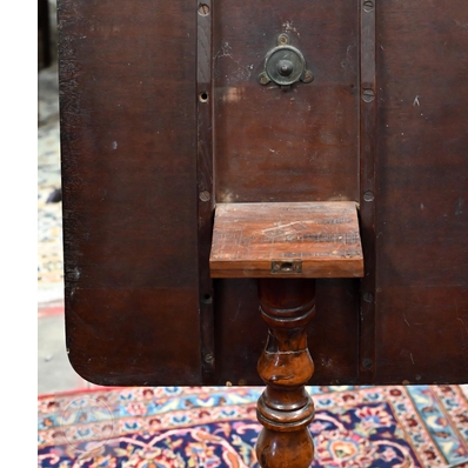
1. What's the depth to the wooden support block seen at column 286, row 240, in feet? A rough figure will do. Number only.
5
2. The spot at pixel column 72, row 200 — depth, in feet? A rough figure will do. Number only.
6
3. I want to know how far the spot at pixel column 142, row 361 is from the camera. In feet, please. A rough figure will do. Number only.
6
